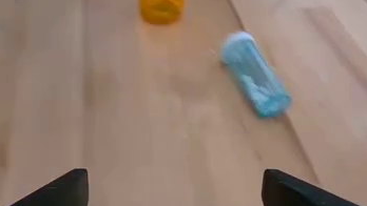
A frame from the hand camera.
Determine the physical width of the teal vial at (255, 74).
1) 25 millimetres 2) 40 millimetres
1
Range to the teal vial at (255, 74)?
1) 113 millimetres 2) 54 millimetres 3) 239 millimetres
3
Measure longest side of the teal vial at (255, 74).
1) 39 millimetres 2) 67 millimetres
2
